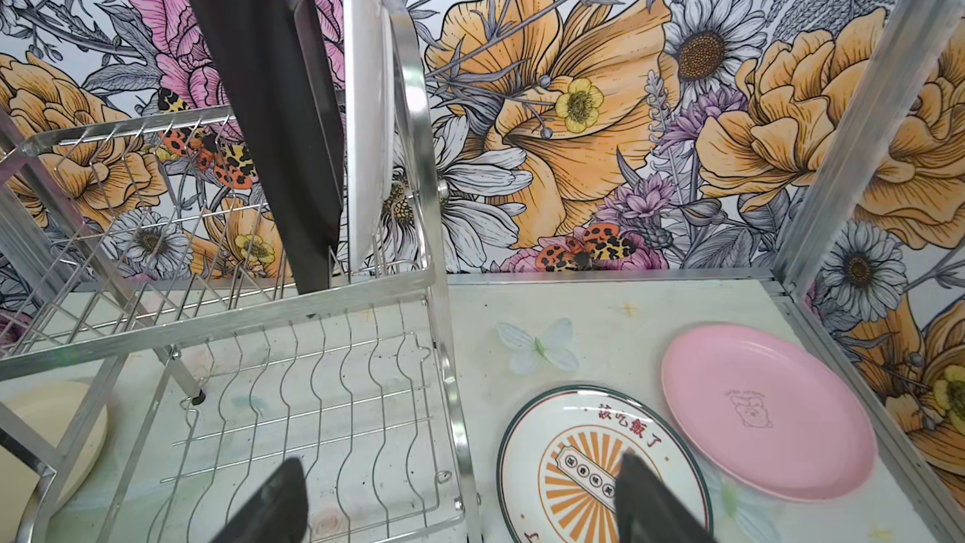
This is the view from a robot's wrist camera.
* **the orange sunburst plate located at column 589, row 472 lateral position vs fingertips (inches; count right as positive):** 5.4
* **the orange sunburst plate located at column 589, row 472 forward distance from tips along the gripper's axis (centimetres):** 23.1
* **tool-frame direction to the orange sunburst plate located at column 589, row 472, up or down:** down
